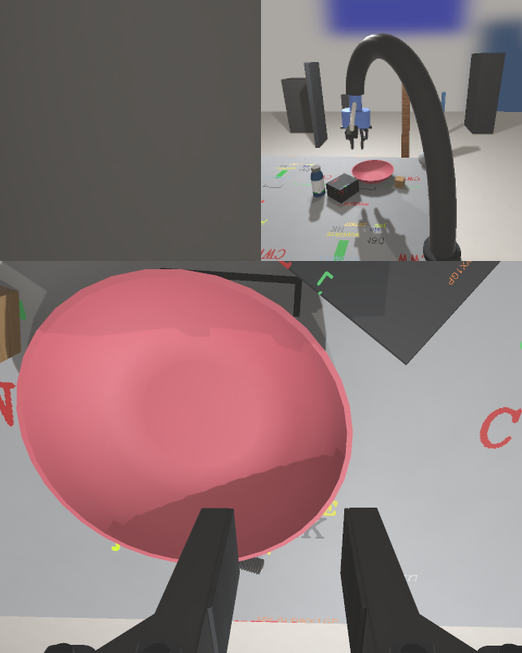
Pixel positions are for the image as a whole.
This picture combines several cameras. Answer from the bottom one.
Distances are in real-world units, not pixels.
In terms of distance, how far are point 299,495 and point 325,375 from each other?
8.0 cm

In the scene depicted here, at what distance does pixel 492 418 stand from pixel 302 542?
0.15m

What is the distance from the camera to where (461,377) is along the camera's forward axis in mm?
229

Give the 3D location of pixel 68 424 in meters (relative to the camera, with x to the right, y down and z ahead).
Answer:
(-0.105, -0.018, 0.233)

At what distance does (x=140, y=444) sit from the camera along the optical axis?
257 mm

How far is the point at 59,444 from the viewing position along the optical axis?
0.763 feet

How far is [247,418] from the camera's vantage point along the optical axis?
24.4 cm

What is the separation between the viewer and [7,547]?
1.026 feet

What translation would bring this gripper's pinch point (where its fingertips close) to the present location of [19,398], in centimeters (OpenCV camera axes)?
(-12.4, -5.0, 10.0)

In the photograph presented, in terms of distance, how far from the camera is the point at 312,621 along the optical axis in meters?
0.34

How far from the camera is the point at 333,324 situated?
0.22 metres

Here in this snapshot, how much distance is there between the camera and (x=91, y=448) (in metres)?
0.25

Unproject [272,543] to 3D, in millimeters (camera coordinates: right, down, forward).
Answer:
(8, 53, 250)

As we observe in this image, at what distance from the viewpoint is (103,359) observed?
8.73 inches

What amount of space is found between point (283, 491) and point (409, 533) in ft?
0.35

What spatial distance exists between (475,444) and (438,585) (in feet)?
0.42

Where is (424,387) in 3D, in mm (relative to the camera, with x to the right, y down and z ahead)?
(97, -41, 233)

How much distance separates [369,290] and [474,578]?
256 millimetres

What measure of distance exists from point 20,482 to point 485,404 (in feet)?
0.99
